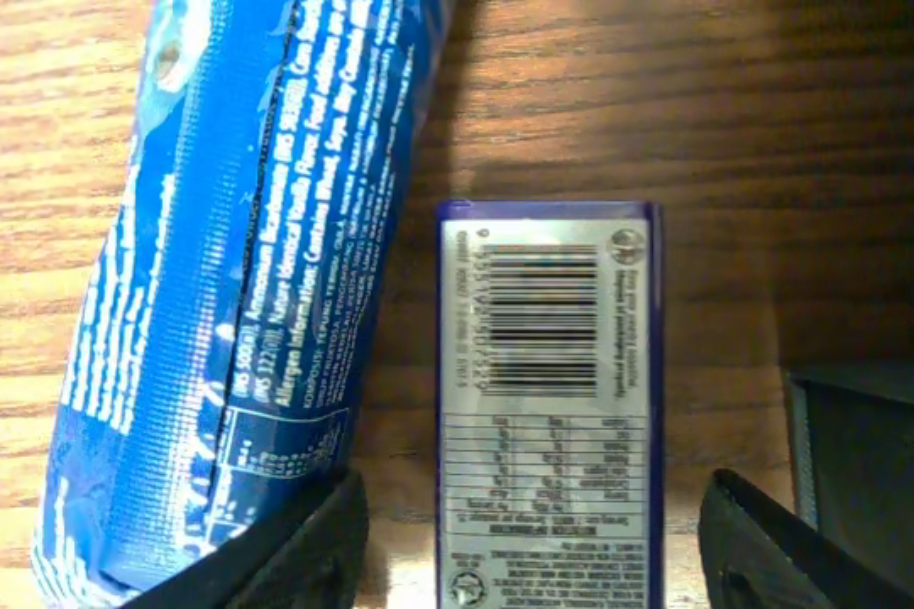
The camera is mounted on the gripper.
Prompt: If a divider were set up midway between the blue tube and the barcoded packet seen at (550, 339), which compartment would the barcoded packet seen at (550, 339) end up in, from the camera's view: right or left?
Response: right

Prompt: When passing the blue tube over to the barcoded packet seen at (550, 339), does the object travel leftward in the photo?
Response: no

